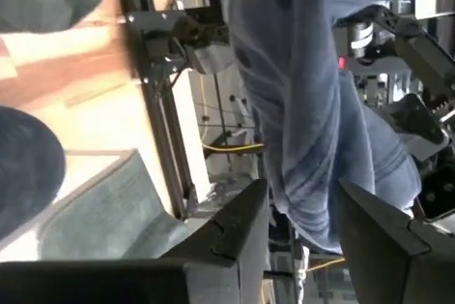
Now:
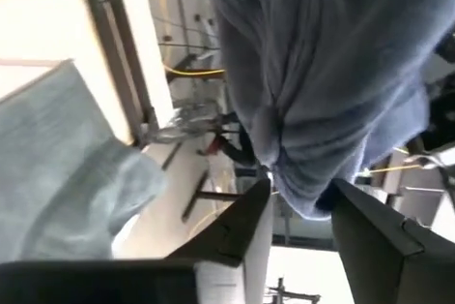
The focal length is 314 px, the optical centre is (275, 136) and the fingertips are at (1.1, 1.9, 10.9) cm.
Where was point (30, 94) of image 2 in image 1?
[111, 178]
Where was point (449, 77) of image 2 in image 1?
[440, 155]
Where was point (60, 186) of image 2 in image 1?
[123, 253]
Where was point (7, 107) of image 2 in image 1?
[96, 189]
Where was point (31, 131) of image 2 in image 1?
[108, 207]
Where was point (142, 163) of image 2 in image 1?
[185, 233]
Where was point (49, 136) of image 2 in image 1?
[120, 211]
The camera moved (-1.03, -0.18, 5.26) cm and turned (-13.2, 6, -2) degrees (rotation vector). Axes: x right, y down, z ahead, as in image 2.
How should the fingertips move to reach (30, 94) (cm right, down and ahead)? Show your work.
Same point in image 1: (111, 178)
Lens distortion: small
Without the rotation = (111, 178) rotated by (13.2, -6, 2) degrees = (67, 99)
Disparity in x = 67 - 30 = 37 px
Pixels from centre = 67 - 275 = -208 px
Depth = (focal length * move right - pixels from centre * move ahead) / disparity = (314 * (-1.03) - (-208) * 5.26) / 37 = (-323.42 - (-1094.08)) / 37 = 770.66 / 37 = 20.8 cm
Right of the camera: about -16.5 cm
Down from the camera: about -2.8 cm
Offset = (right, down, depth) - fingertips = (-16.5, -2.8, 20.8) - (1.1, 1.9, 10.9) = (-17.6, -4.7, 9.9) cm
Between the fingers? no
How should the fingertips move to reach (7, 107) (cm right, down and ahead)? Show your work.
Same point in image 1: (96, 189)
Lens distortion: small
Without the rotation = (96, 189) rotated by (13.2, -6, 2) degrees = (51, 110)
Disparity in x = 51 - 7 = 44 px
Pixels from centre = 51 - 275 = -224 px
Depth = (focal length * move right - pixels from centre * move ahead) / disparity = (314 * (-1.03) - (-224) * 5.26) / 44 = (-323.42 - (-1178.24)) / 44 = 854.82 / 44 = 19.4 cm
Right of the camera: about -16.8 cm
Down from the camera: about -1.8 cm
Offset = (right, down, depth) - fingertips = (-16.8, -1.8, 19.4) - (1.1, 1.9, 10.9) = (-17.9, -3.7, 8.5) cm
Between the fingers? no
